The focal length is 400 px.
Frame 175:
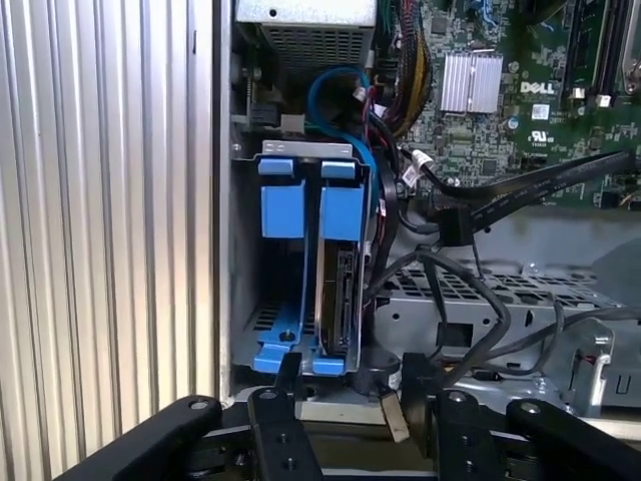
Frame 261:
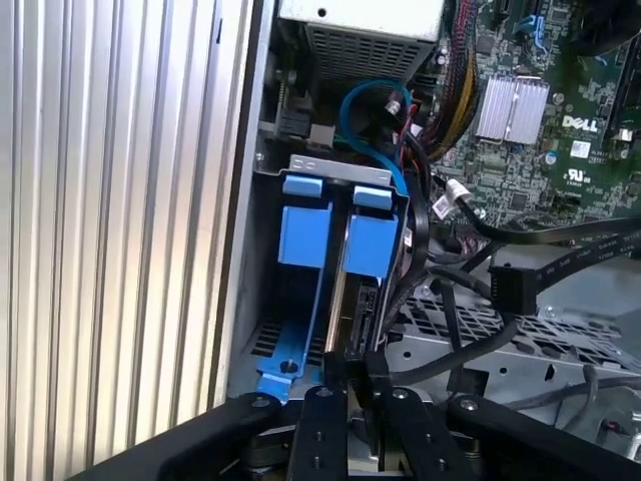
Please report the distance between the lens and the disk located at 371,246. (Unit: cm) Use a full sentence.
From the viewpoint of this photo, the disk located at 371,246 is 17.5 centimeters away.
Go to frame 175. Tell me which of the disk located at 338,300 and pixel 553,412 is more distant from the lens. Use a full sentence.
Checking the disk located at 338,300 against pixel 553,412, the farther from the camera turns out to be the disk located at 338,300.
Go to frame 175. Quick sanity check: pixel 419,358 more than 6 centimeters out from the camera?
yes
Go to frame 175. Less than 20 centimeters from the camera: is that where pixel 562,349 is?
no
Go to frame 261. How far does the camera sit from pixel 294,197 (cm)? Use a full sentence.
Measured from the camera, pixel 294,197 is 17.4 centimeters away.
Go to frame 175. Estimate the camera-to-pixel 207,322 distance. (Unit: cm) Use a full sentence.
Relative to the camera, pixel 207,322 sits at a depth of 37.6 centimeters.
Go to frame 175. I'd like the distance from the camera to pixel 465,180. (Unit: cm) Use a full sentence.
Pixel 465,180 appears at a camera distance of 32.4 centimeters.
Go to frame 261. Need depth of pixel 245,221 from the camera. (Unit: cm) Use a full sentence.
From the lens, pixel 245,221 is about 16.6 centimeters away.
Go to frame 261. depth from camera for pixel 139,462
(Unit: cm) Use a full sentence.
The z-distance from the camera to pixel 139,462 is 8.1 centimeters.
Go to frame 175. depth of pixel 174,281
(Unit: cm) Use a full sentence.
Pixel 174,281 has a depth from the camera of 37.0 centimeters.
